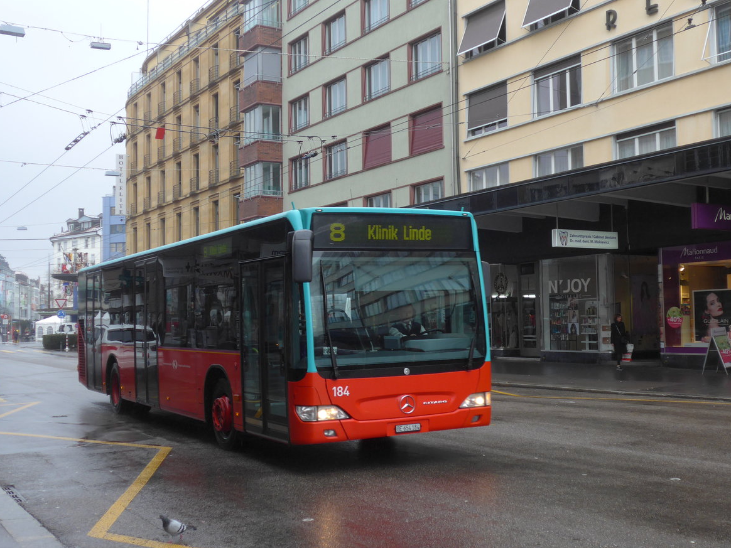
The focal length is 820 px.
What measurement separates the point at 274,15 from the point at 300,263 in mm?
36003

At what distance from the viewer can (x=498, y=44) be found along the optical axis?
27926mm

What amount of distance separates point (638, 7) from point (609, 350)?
993cm

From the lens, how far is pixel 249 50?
130 ft

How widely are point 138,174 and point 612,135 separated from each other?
4257cm

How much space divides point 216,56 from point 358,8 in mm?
13846

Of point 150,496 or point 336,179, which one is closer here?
point 150,496

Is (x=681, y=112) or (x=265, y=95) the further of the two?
(x=265, y=95)

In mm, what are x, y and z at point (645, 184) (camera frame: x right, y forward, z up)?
(6508, 19011, 2070)

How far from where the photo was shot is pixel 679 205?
21.4 metres

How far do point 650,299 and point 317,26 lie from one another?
21227mm

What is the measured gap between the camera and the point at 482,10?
28.7 meters

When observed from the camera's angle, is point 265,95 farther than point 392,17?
Yes

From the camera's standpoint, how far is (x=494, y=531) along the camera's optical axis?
5.82m

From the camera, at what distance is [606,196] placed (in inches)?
878

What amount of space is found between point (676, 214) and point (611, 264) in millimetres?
3140

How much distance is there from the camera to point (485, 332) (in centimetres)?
886

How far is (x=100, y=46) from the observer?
2374 centimetres

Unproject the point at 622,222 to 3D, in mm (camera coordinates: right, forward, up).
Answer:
(7380, 23570, 1482)

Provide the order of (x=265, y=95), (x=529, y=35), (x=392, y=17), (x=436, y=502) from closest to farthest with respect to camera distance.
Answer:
(x=436, y=502) < (x=529, y=35) < (x=392, y=17) < (x=265, y=95)

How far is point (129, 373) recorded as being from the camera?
1355cm

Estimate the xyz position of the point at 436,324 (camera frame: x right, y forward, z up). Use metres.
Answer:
(0.75, 8.58, -0.53)

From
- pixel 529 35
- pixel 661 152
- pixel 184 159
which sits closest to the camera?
pixel 661 152
